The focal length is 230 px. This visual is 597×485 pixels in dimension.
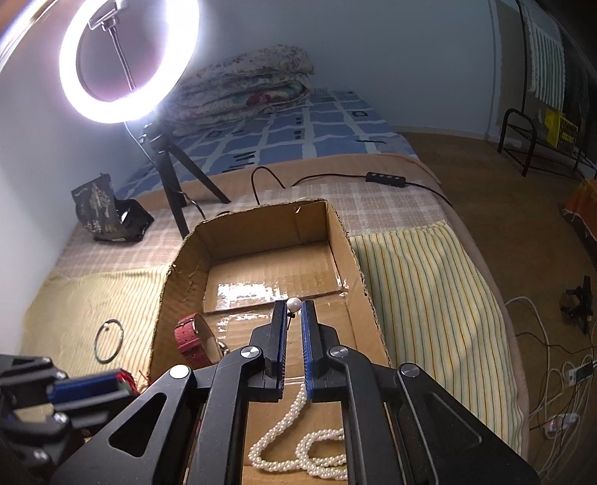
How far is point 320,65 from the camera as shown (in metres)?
1.079

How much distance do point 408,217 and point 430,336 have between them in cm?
17.3

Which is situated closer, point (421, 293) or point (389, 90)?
point (421, 293)

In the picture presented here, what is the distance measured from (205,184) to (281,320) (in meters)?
0.339

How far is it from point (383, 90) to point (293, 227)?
4.771 ft

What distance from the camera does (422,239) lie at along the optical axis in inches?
9.90

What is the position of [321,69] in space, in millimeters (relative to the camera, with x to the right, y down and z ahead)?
(174, -1099, 1099)

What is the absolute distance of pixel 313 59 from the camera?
1.049 m

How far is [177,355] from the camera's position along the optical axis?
17.5 cm

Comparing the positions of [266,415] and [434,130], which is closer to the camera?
[266,415]

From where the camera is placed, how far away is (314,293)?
0.759ft

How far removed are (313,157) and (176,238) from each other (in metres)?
0.338

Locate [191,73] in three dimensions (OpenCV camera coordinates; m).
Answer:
(-0.467, -0.795, 0.745)

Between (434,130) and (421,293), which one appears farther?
(434,130)

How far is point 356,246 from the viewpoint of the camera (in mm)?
266

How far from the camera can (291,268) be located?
0.854 ft

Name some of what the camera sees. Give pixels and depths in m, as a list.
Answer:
- small pearl pin [294, 306]: 0.127 m

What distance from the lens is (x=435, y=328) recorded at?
0.587ft
